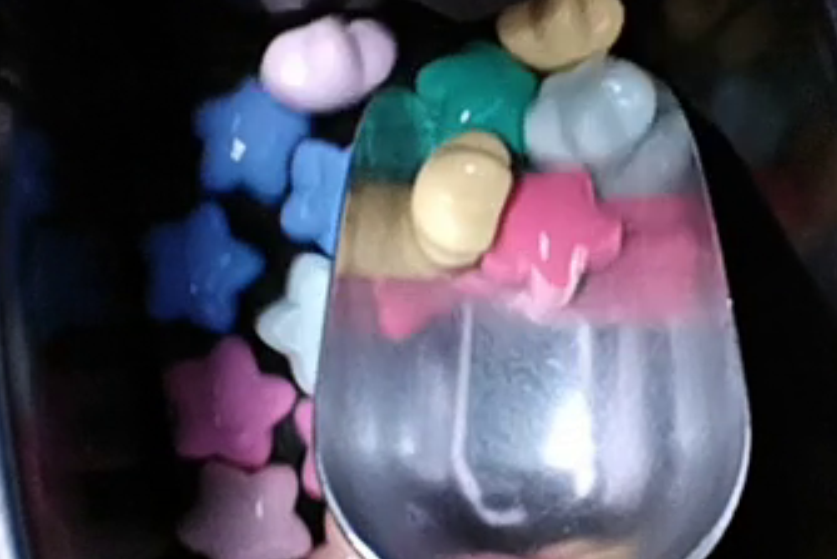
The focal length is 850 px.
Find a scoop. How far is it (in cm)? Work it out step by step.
Pixel: (537, 412)
Edges: (320, 478), (747, 434)
Size in pixels = √((747 − 320)² + (478 − 434)²) = 429 px
Physical size ≈ 5.7 cm
Distance = focal length × physical size ÷ size in pixels = 850 × 5.7 ÷ 429 = 11.3 cm
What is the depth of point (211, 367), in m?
0.13
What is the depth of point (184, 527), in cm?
12.5
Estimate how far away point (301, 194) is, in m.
0.15
